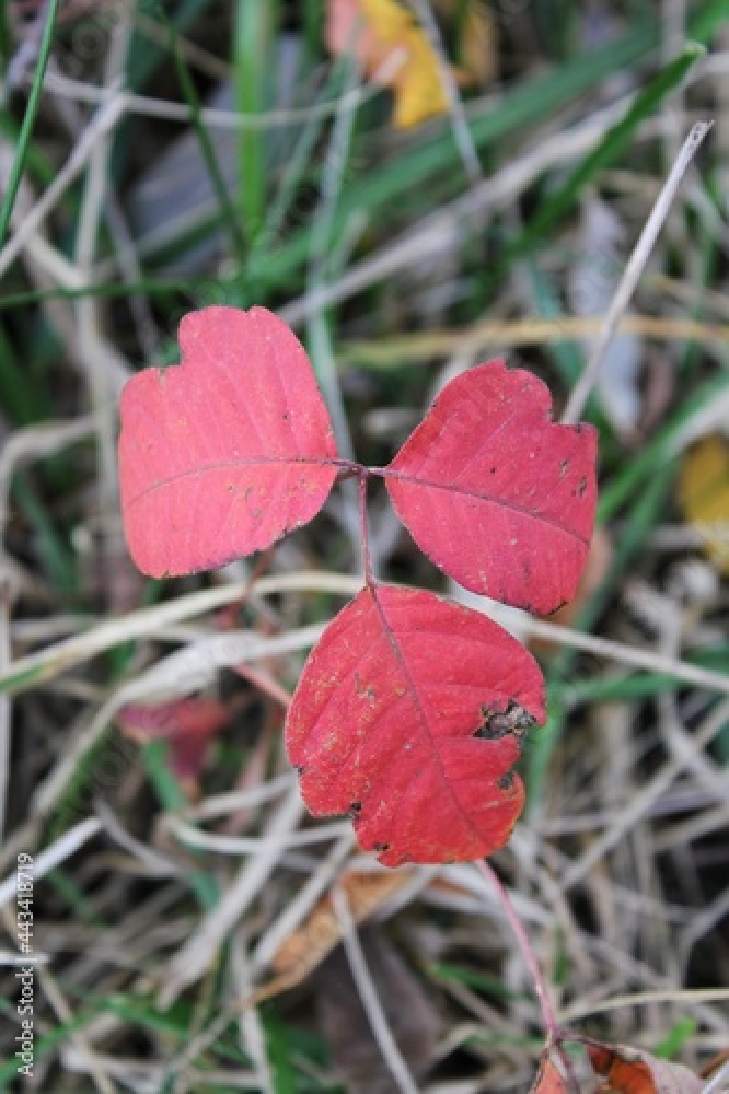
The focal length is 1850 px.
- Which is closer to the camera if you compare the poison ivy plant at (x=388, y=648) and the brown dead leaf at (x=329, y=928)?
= poison ivy plant
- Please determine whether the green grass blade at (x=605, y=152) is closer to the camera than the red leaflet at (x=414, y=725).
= no
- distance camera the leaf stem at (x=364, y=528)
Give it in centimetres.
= 31.4
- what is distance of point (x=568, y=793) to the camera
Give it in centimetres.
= 45.9
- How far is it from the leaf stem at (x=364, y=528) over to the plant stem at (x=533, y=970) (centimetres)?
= 9.0
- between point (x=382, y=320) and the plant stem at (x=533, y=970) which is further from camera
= point (x=382, y=320)
